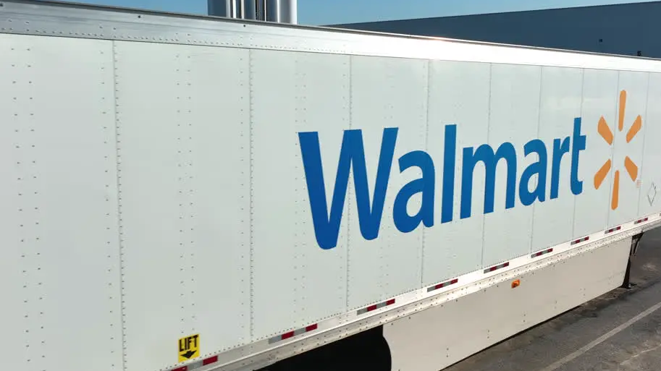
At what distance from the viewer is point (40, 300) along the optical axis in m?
3.74

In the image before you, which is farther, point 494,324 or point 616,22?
point 616,22

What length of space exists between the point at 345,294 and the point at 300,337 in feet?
1.90

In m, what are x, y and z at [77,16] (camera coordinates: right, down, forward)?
(-1.50, -1.00, 3.81)

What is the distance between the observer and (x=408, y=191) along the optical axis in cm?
602

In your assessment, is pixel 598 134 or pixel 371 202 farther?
pixel 598 134

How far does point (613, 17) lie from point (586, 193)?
3548cm

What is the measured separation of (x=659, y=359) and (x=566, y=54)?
389cm

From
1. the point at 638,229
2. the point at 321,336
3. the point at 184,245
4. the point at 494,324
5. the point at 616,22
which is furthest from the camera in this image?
the point at 616,22

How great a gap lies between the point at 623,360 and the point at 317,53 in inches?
217

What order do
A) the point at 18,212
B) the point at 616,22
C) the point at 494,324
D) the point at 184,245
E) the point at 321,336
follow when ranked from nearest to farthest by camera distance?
the point at 18,212
the point at 184,245
the point at 321,336
the point at 494,324
the point at 616,22

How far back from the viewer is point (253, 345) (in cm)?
489

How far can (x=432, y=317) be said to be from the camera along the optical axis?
6.72 meters

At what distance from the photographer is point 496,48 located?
681 cm

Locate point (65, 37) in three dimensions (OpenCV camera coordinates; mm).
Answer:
(-1543, -860, 3751)

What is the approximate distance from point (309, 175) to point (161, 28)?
164 centimetres

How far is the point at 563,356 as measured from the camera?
7853mm

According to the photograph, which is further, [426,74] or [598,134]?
[598,134]

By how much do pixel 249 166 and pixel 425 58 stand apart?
225cm

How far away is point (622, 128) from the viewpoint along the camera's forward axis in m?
9.07

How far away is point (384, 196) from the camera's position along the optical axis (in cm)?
580

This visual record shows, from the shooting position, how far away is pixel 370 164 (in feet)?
18.5

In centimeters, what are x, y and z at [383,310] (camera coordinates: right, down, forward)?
(49, 117, 597)
